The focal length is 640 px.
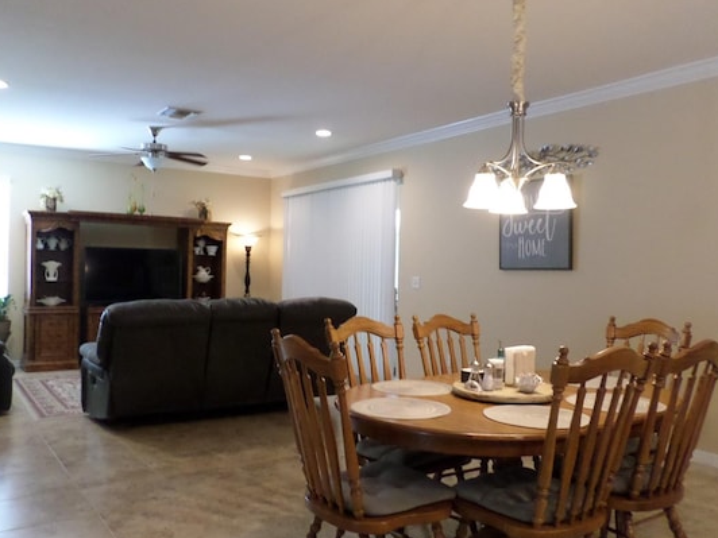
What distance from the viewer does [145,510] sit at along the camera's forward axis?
3062mm

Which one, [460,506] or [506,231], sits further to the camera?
[506,231]

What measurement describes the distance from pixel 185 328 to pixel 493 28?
2761 millimetres

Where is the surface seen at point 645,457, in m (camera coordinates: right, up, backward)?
(0.99, -0.65, -2.21)

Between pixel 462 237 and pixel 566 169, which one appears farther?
pixel 462 237

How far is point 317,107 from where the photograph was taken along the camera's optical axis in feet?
17.4

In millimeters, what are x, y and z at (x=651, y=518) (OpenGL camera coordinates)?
(1317, -1126, -2890)

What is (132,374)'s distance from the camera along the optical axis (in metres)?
4.33

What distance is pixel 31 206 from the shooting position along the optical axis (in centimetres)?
733

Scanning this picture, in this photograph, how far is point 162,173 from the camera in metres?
8.22

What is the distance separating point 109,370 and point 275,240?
4702 mm

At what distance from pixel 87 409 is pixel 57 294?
2.96 m

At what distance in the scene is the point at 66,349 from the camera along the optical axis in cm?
700

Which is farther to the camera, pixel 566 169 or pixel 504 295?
pixel 504 295

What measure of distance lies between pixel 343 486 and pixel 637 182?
3.31 meters

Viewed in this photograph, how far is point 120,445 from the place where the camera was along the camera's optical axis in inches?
161

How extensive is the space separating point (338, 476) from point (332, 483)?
5 cm

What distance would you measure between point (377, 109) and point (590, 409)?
364 cm

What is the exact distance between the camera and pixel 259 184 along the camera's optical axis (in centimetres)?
891

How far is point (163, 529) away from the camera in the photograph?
2858 millimetres

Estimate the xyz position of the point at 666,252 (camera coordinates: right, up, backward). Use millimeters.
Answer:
(2055, 108, -4302)

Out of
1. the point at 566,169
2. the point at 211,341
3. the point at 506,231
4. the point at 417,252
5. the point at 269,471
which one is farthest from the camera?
the point at 417,252

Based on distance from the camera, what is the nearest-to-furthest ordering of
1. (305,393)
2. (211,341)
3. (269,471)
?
(305,393) < (269,471) < (211,341)
